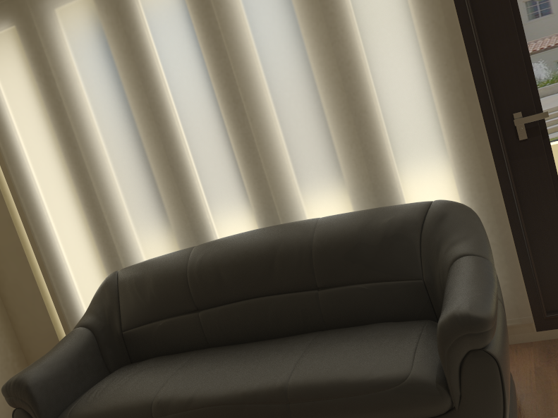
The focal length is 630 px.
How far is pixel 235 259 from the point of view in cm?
314

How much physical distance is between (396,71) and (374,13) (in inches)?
11.4

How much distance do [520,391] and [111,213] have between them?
2453 millimetres

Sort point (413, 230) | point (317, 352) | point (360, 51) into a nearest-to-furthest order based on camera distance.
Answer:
1. point (317, 352)
2. point (413, 230)
3. point (360, 51)

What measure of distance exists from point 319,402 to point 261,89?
1629mm

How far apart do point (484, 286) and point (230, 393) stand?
111cm

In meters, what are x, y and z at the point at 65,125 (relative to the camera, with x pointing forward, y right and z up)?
(3.73, -1.26, 0.50)

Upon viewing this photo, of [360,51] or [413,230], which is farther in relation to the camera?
[360,51]

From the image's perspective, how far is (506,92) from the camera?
9.50 ft

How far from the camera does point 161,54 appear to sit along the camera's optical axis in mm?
3401

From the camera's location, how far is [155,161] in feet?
11.8

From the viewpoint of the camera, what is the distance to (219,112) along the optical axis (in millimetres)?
3373

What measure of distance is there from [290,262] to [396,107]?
916mm

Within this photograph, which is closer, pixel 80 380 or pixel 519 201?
pixel 519 201

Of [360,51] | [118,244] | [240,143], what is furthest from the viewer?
[118,244]

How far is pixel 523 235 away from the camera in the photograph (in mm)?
3009

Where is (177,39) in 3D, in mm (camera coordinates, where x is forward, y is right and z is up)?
(3348, -541, 906)

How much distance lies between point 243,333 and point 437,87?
1.54 meters

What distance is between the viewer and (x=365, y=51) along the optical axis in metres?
3.03

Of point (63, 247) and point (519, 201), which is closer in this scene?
point (519, 201)

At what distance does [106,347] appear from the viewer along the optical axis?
3431 mm

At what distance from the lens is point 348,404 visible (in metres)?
2.36

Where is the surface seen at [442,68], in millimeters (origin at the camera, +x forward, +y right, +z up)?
(2926, 770, 664)
